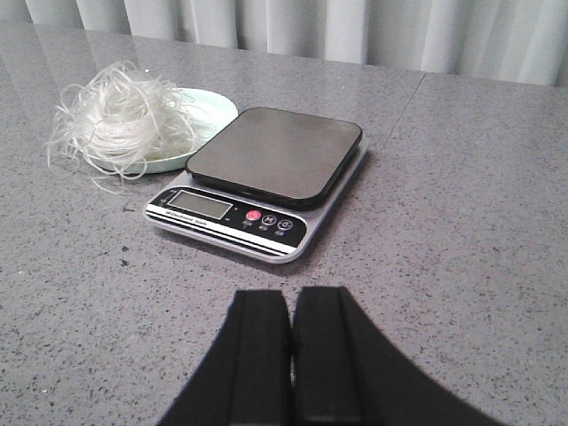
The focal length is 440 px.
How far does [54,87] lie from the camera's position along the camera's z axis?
607mm

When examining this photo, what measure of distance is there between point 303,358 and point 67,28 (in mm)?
914

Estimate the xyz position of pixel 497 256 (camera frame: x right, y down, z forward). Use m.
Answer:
(0.171, 0.042, 0.348)

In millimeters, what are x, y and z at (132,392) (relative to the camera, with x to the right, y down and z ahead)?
(-92, 117, 272)

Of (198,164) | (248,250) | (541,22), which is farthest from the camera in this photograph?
(541,22)

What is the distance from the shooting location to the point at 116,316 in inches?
12.39

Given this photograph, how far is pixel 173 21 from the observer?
0.810 metres

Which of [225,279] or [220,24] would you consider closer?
[225,279]

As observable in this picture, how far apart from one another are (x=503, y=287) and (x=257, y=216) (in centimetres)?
19.3

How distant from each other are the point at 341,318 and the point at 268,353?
0.021 meters

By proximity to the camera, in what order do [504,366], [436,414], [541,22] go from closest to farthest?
[436,414], [504,366], [541,22]

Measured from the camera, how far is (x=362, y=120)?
0.535 m

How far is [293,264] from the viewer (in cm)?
34.7

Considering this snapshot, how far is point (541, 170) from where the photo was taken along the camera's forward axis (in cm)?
43.7

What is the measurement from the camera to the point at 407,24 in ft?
2.172

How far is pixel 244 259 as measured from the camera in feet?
1.158

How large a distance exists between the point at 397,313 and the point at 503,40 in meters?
0.494

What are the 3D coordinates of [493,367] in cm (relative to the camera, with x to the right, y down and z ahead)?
(13.3, 10.3, 27.6)

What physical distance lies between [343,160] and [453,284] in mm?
142

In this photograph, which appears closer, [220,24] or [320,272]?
[320,272]

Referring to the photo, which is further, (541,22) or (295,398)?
(541,22)

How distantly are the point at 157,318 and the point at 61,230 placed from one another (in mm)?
140

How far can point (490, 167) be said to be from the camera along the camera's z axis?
444 millimetres
